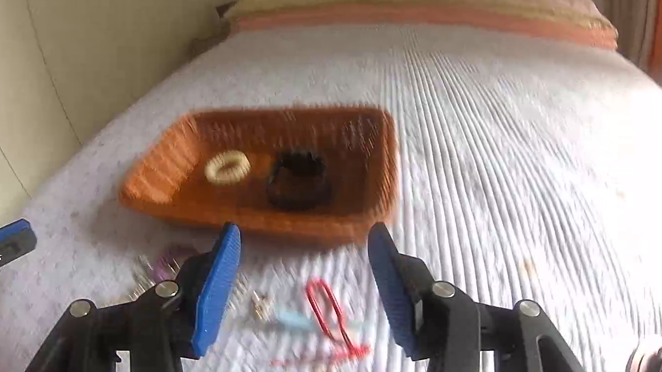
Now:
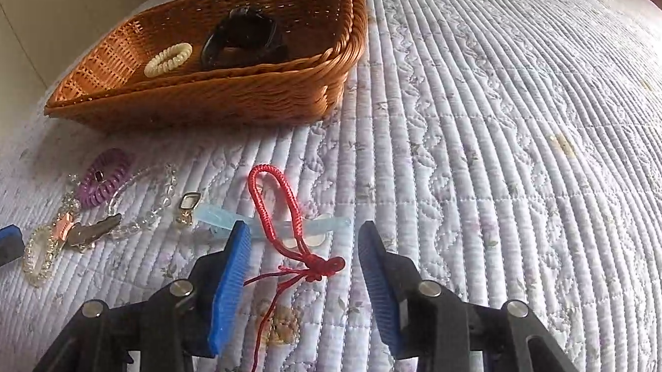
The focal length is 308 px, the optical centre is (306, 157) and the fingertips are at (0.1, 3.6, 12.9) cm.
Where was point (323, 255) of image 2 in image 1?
[357, 343]
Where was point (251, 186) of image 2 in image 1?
[308, 295]
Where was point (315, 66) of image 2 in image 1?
[363, 222]
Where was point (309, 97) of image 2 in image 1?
[351, 231]
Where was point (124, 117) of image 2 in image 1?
[195, 222]
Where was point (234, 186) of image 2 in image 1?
[293, 291]
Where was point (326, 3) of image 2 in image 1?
[364, 145]
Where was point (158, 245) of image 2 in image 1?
[237, 329]
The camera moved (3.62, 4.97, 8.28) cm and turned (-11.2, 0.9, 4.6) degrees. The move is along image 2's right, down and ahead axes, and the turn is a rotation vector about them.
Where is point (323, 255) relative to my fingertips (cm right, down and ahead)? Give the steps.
In image 1: (357, 343)
Lens distortion: too large to triangulate
Depth: about 14.2 cm
Right of the camera: about 0.8 cm
Down from the camera: about 4.7 cm
From the fingertips = (right, down, depth) - fingertips = (0.8, 4.7, 14.2) - (0.1, 3.6, 12.9) = (0.7, 1.1, 1.3) cm
Is that point where the fingertips would close? maybe
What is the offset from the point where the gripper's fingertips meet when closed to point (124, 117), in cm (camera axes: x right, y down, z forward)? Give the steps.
In image 1: (195, 222)
Lens distortion: too large to triangulate
Depth: about 21.3 cm
Right of the camera: about -14.5 cm
Down from the camera: about -3.2 cm
From the fingertips = (right, down, depth) - fingertips = (-14.5, -3.2, 21.3) - (0.1, 3.6, 12.9) = (-14.6, -6.8, 8.4) cm
Is that point where the fingertips would close? no
